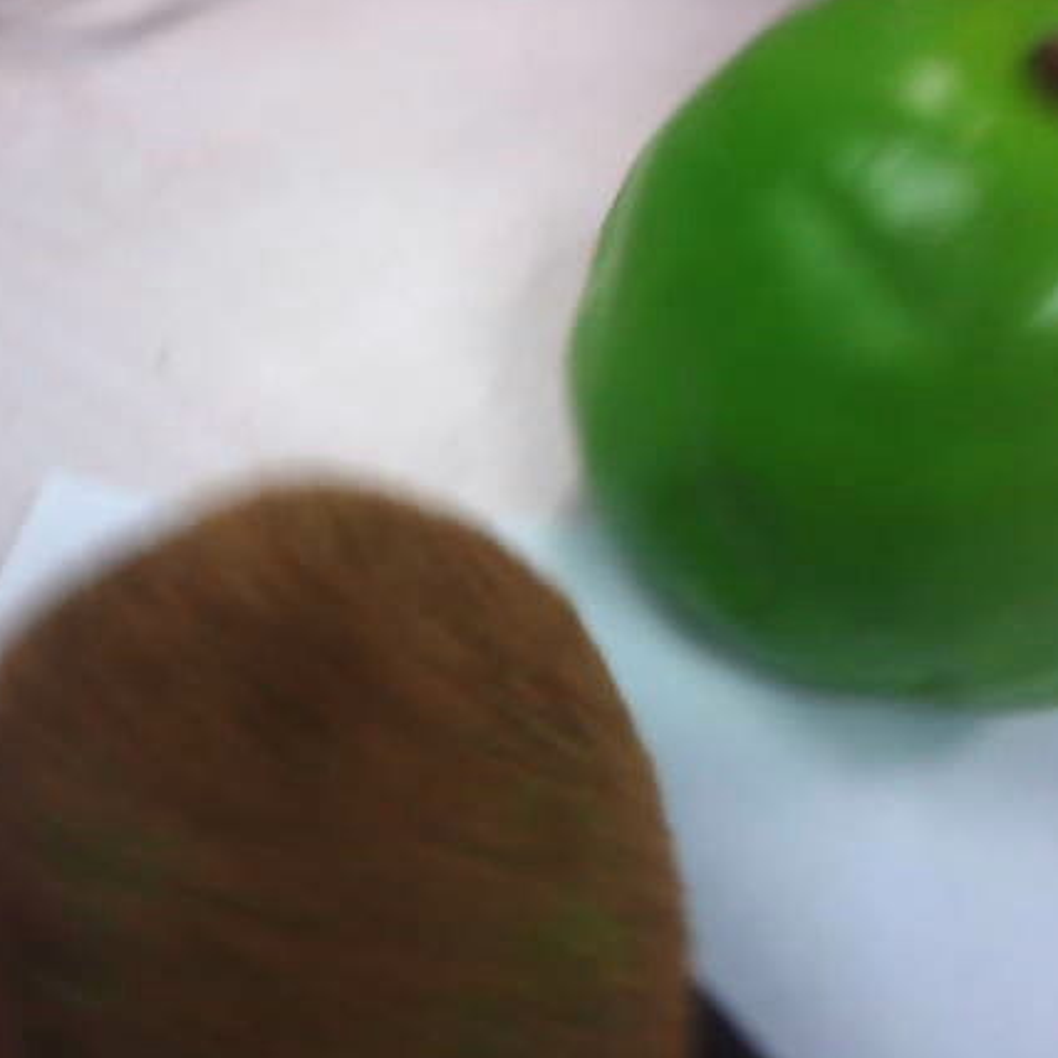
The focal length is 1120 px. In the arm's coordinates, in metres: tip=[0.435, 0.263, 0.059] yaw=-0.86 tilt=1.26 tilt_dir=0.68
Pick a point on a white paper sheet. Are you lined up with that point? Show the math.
White paper sheet: pixel (925, 922)
Where the gripper would land, going straight down: (288, 960)
Error right in the picture ≈ 0.066 m
Error up in the picture ≈ 0.012 m
Picture right, in the arm's axes = (cos(yaw), sin(yaw)) = (cos(-0.86), sin(-0.86)) = (0.652, -0.758)
Picture up, in the arm's axes = (-sin(yaw), cos(yaw)) = (0.758, 0.652)
Move = error right · picture right + error up · picture up = 0.066 · (0.652, -0.758) + 0.012 · (0.758, 0.652) = (0.052, -0.042) m
Goal = tip + move = (0.435, 0.263) + (0.052, -0.042) = (0.487, 0.221) m
Distance to move = √(0.052² + (-0.042)²) = 0.067 m
Lined up (within 0.02 m)? 0.067 ≥ 0.02, so no
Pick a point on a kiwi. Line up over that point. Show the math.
Kiwi: pixel (318, 811)
Where the gripper would land, going straight down: (288, 960)
Error right in the picture ≈ 0.002 m
Error up in the picture ≈ 0.006 m
Picture right, in the arm's axes = (cos(yaw), sin(yaw)) = (cos(-0.86), sin(-0.86)) = (0.652, -0.758)
Picture up, in the arm's axes = (-sin(yaw), cos(yaw)) = (0.758, 0.652)
Move = error right · picture right + error up · picture up = 0.002 · (0.652, -0.758) + 0.006 · (0.758, 0.652) = (0.006, 0.002) m
Goal = tip + move = (0.435, 0.263) + (0.006, 0.002) = (0.441, 0.265) m
Distance to move = √(0.006² + 0.002²) = 0.006 m
Already lined up (within 0.02 m)? 0.006 < 0.02, so yes
